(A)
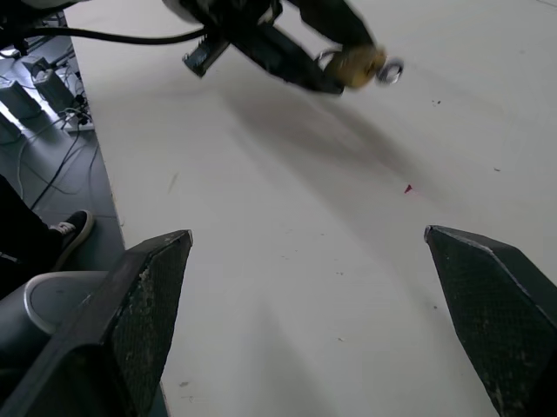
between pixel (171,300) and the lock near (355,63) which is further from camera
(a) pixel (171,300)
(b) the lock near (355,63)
(b) the lock near (355,63)
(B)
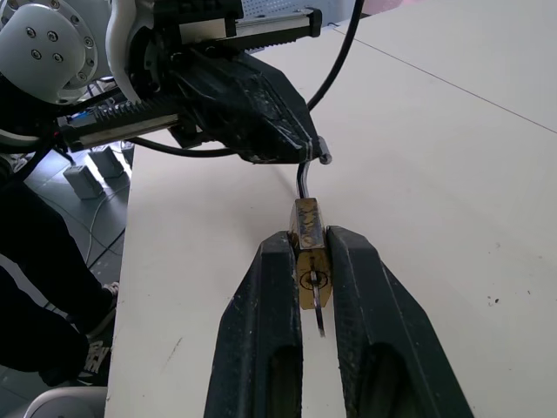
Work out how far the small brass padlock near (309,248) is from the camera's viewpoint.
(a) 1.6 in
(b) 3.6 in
(b) 3.6 in
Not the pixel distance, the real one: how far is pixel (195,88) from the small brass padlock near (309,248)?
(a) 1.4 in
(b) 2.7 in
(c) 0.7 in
(b) 2.7 in
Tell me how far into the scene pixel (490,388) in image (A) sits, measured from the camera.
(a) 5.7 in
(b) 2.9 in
(b) 2.9 in
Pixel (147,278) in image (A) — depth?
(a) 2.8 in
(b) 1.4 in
(a) 2.8 in
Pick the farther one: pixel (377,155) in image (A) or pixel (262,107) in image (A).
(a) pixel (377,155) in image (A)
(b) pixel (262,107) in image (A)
(b) pixel (262,107) in image (A)
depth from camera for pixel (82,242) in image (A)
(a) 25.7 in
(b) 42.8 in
(b) 42.8 in
